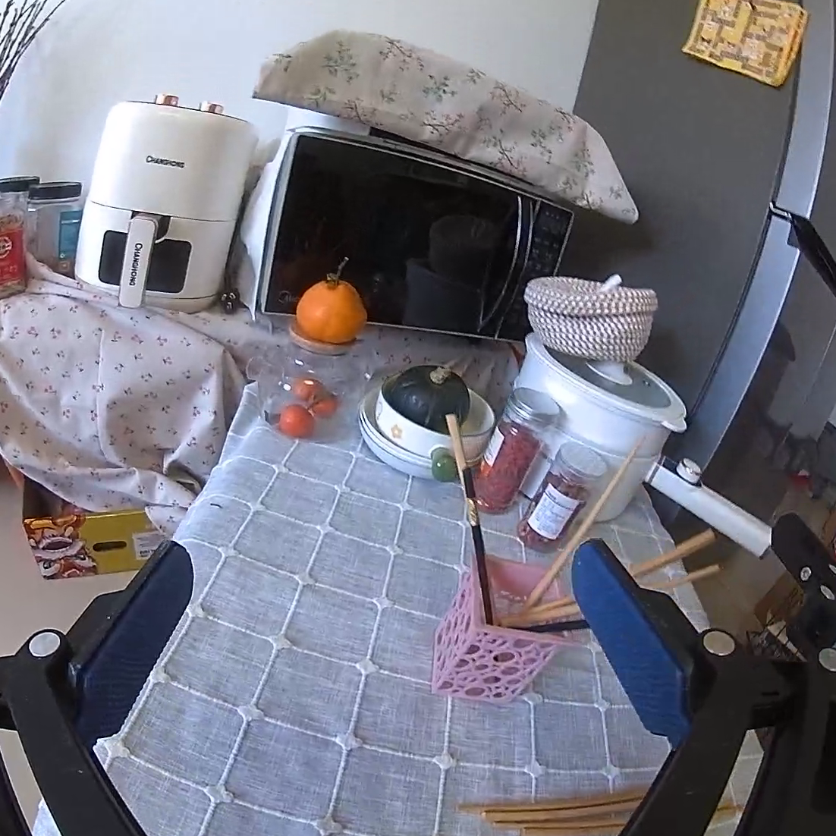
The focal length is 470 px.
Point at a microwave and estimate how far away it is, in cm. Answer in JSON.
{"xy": [442, 240], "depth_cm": 62.7}
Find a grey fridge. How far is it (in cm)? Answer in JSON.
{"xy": [711, 234], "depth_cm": 58.9}
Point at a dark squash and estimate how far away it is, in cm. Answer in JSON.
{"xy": [421, 394], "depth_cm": 56.5}
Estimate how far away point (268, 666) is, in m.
0.314
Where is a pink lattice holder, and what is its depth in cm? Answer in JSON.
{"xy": [480, 661], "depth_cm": 29.9}
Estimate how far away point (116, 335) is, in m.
0.549
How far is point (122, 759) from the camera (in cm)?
20.7
